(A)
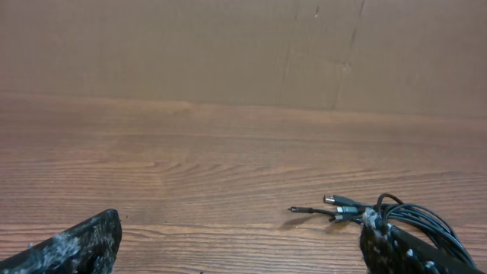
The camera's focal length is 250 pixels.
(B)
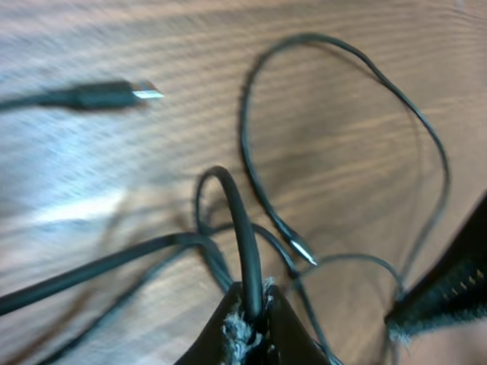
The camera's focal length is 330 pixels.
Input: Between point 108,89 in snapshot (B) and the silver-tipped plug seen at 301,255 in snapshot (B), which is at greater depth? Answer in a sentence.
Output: Comparing point 108,89 in snapshot (B) with the silver-tipped plug seen at 301,255 in snapshot (B), the object at greater depth is the silver-tipped plug seen at 301,255 in snapshot (B).
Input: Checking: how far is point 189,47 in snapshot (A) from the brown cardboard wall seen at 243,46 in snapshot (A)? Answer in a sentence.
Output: The straight-line distance between point 189,47 in snapshot (A) and the brown cardboard wall seen at 243,46 in snapshot (A) is 11.7cm.
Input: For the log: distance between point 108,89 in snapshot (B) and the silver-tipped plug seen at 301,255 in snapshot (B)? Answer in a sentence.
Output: The vector from point 108,89 in snapshot (B) to the silver-tipped plug seen at 301,255 in snapshot (B) has a length of 15.4cm.
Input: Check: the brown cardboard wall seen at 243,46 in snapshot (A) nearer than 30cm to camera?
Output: No.
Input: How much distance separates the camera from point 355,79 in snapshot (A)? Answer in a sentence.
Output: Measured from the camera, point 355,79 in snapshot (A) is 60.1cm away.
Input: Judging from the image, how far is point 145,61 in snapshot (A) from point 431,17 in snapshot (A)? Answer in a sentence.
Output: As the crow flies, point 145,61 in snapshot (A) to point 431,17 in snapshot (A) is 64.7cm.
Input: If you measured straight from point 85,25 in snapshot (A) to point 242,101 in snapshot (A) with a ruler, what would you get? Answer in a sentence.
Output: The distance from point 85,25 in snapshot (A) to point 242,101 in snapshot (A) is 36.2cm.
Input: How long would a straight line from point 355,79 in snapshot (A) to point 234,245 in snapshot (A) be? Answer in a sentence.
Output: As the crow flies, point 355,79 in snapshot (A) to point 234,245 in snapshot (A) is 50.6cm.
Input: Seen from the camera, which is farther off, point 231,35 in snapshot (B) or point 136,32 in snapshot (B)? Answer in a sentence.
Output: In terms of distance to the camera, between point 231,35 in snapshot (B) and point 136,32 in snapshot (B) the larger belongs to point 231,35 in snapshot (B).
